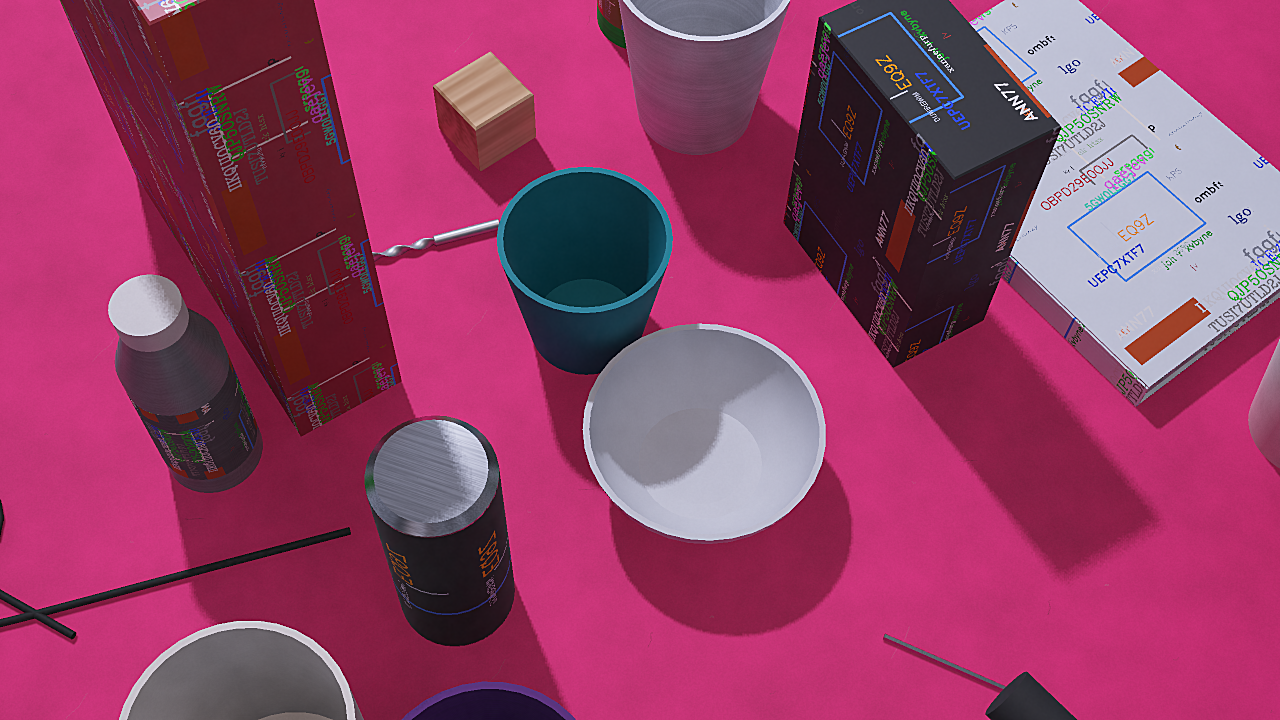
(1) The cup at pixel (584,263) or the bottle at pixel (183,386), which one's closer? Format: JSON
Solution: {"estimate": "bottle"}
(2) depth of the bowl at pixel (704,433)
In millimeters, please. Format: JSON
Solution: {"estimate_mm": 774}
(3) Less than 2000mm from the camera: is that where point (1092,151) is? Format: JSON
Solution: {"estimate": true}
(4) What depth would a depth sensor at the camera report for point (719,473) (millimeters)? Format: JSON
Solution: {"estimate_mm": 764}
(5) distance from camera to point (363,504) (millimeters)? Format: JSON
Solution: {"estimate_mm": 756}
(6) Which sits closer to the camera, point (703,374) or point (442,606), in this frame? Format: JSON
Solution: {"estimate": "point (442,606)"}
